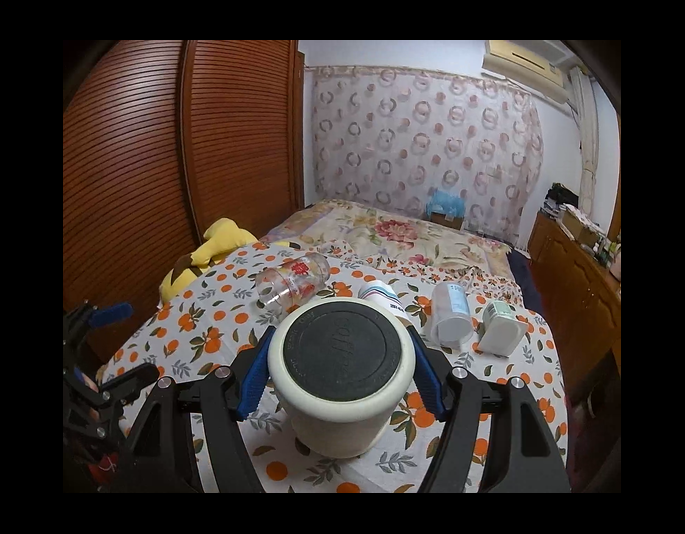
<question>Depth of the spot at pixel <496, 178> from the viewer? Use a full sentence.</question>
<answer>Judging by eye, the spot at pixel <496, 178> is 144 centimeters from the camera.</answer>
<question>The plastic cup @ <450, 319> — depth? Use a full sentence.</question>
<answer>The camera sees the plastic cup @ <450, 319> at a depth of 23 centimeters.</answer>
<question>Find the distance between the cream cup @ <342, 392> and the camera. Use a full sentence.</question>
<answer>In camera coordinates, the cream cup @ <342, 392> has a depth of 7 centimeters.</answer>
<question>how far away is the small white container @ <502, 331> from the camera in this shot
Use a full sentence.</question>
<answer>The distance from the camera to the small white container @ <502, 331> is 22 centimeters.</answer>
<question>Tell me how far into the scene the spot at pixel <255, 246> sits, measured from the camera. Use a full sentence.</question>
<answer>The z-distance from the camera to the spot at pixel <255, 246> is 47 centimeters.</answer>
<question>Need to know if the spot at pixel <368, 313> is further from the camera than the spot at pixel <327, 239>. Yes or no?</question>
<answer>no</answer>
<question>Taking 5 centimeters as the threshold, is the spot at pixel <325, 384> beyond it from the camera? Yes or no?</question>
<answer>yes</answer>
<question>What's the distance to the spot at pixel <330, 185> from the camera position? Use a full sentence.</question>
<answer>Relative to the camera, the spot at pixel <330, 185> sits at a depth of 220 centimeters.</answer>
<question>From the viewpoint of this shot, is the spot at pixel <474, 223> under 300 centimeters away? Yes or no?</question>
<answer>yes</answer>
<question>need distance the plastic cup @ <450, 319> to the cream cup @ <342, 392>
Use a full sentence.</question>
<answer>Between the plastic cup @ <450, 319> and the cream cup @ <342, 392>, the distance is 21 centimeters.</answer>
